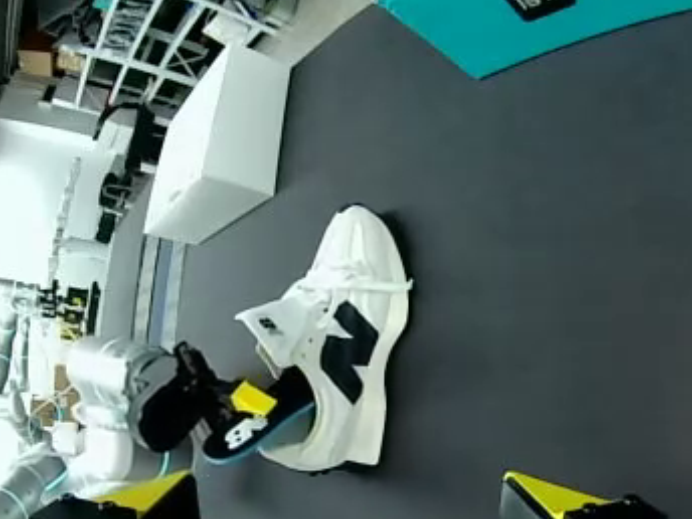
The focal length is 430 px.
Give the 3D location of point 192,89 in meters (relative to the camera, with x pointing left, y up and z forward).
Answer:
(1.795, 2.072, 4.510)

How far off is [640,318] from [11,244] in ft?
16.880

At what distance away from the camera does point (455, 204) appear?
41.9cm

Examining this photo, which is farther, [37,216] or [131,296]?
[37,216]

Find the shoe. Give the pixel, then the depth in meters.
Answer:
[332,334], 0.400 meters

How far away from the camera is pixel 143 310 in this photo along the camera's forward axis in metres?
1.391

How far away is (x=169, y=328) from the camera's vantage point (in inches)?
42.87

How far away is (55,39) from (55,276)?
2385 mm

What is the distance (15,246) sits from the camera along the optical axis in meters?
3.620

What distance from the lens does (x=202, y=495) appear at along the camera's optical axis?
75.4cm

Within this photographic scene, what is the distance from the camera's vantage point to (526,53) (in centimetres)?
36.9

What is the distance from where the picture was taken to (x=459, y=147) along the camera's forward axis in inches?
16.91

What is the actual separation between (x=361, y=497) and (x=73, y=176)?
4322 millimetres

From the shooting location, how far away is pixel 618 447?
24.0 centimetres

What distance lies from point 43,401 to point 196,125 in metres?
4.257

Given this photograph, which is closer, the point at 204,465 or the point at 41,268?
the point at 204,465

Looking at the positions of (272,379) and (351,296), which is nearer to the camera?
(351,296)

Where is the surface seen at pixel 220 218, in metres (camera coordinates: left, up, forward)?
(0.251, 0.088, 0.825)
